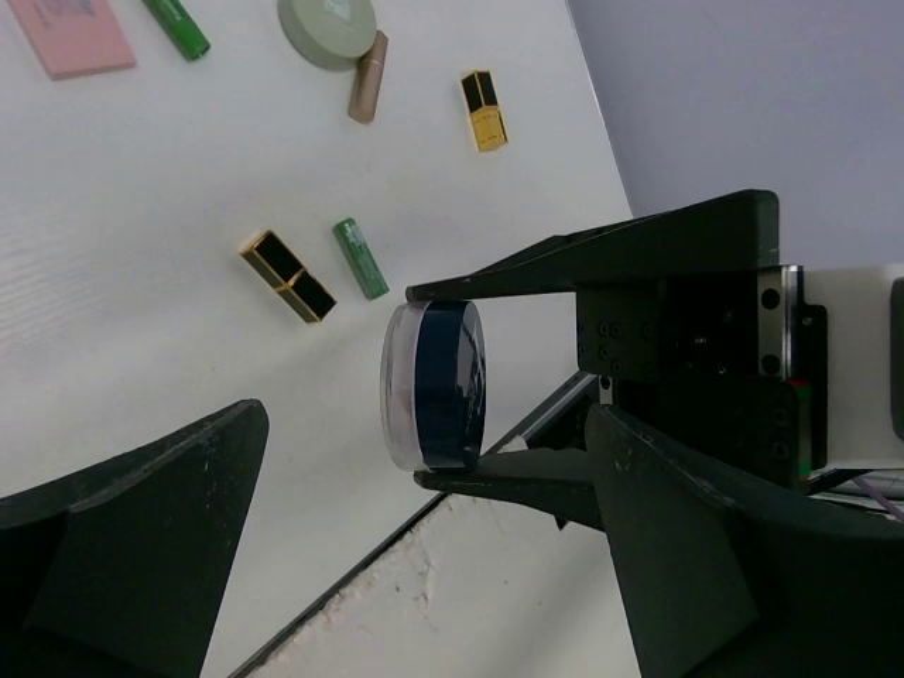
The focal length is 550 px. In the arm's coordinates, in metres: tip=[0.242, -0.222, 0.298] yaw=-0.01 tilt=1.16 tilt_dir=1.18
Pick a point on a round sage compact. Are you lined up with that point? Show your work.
Round sage compact: at (329, 28)
Where the gripper would land if lowered vertically: (156, 415)
Offset right in the picture ≈ 0.092 m
Offset up in the picture ≈ 0.301 m
Picture right, in the arm's axes = (cos(yaw), sin(yaw)) = (cos(-0.01), sin(-0.01)) = (1.000, -0.010)
Picture up, in the arm's axes = (-sin(yaw), cos(yaw)) = (0.010, 1.000)
Move = offset right × picture right + offset up × picture up = 0.092 × (1.000, -0.010) + 0.301 × (0.010, 1.000) = (0.095, 0.300) m
Goal = tip + move = (0.242, -0.222) + (0.095, 0.300) = (0.337, 0.078) m
Distance to move = √(0.095² + 0.300²) = 0.315 m
Lined up (within 0.02 m)? 0.315 ≥ 0.02, so no
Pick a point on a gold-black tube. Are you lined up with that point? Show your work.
Gold-black tube: at (288, 277)
Where the gripper would land if lowered vertically: (156, 415)
Offset right in the picture ≈ 0.076 m
Offset up in the picture ≈ 0.101 m
Picture right, in the arm's axes = (cos(yaw), sin(yaw)) = (cos(-0.01), sin(-0.01)) = (1.000, -0.010)
Picture up, in the arm's axes = (-sin(yaw), cos(yaw)) = (0.010, 1.000)
Move = offset right × picture right + offset up × picture up = 0.076 × (1.000, -0.010) + 0.101 × (0.010, 1.000) = (0.077, 0.100) m
Goal = tip + move = (0.242, -0.222) + (0.077, 0.100) = (0.319, -0.122) m
Distance to move = √(0.077² + 0.100²) = 0.126 m
Lined up (within 0.02 m)? 0.126 ≥ 0.02, so no
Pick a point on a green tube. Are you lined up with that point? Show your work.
Green tube: at (360, 257)
Where the gripper would land if lowered vertically: (156, 415)
Offset right in the picture ≈ 0.138 m
Offset up in the picture ≈ 0.129 m
Picture right, in the arm's axes = (cos(yaw), sin(yaw)) = (cos(-0.01), sin(-0.01)) = (1.000, -0.010)
Picture up, in the arm's axes = (-sin(yaw), cos(yaw)) = (0.010, 1.000)
Move = offset right × picture right + offset up × picture up = 0.138 × (1.000, -0.010) + 0.129 × (0.010, 1.000) = (0.139, 0.128) m
Goal = tip + move = (0.242, -0.222) + (0.139, 0.128) = (0.381, -0.094) m
Distance to move = √(0.139² + 0.128²) = 0.189 m
Lined up (within 0.02 m)? 0.189 ≥ 0.02, so no
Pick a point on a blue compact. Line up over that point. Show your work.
Blue compact: at (435, 384)
Where the gripper would land if lowered vertically: (156, 415)
Offset right in the picture ≈ 0.025 m
Offset up in the picture ≈ 0.009 m
Picture right, in the arm's axes = (cos(yaw), sin(yaw)) = (cos(-0.01), sin(-0.01)) = (1.000, -0.010)
Picture up, in the arm's axes = (-sin(yaw), cos(yaw)) = (0.010, 1.000)
Move = offset right × picture right + offset up × picture up = 0.025 × (1.000, -0.010) + 0.009 × (0.010, 1.000) = (0.025, 0.009) m
Goal = tip + move = (0.242, -0.222) + (0.025, 0.009) = (0.267, -0.213) m
Distance to move = √(0.025² + 0.009²) = 0.027 m
Already lined up (within 0.02 m)? 0.027 ≥ 0.02, so no
